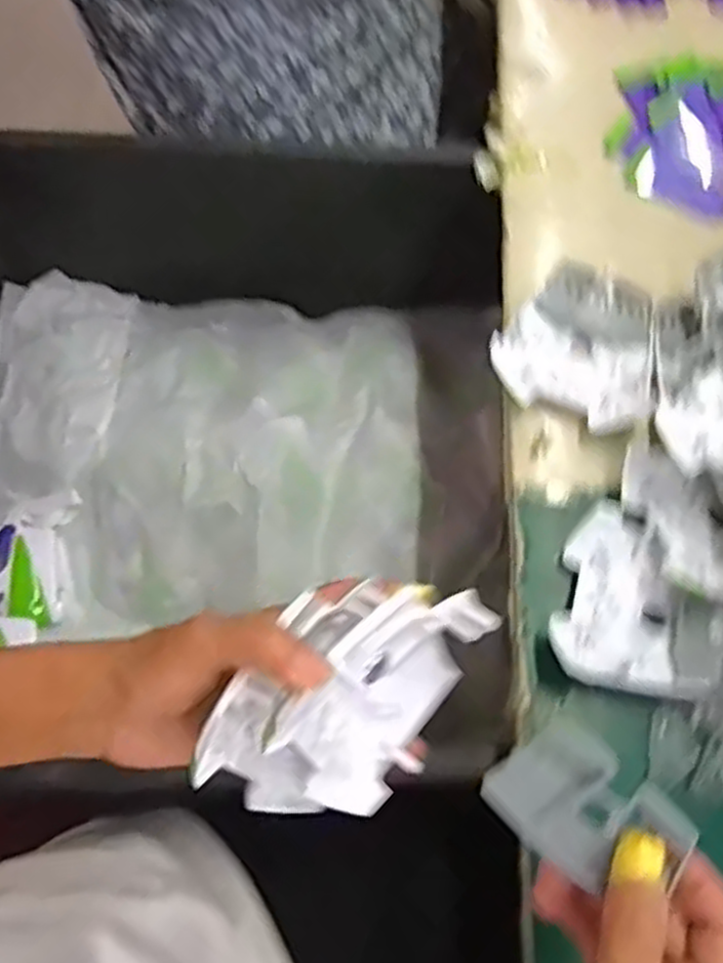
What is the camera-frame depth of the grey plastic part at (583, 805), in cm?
30.4
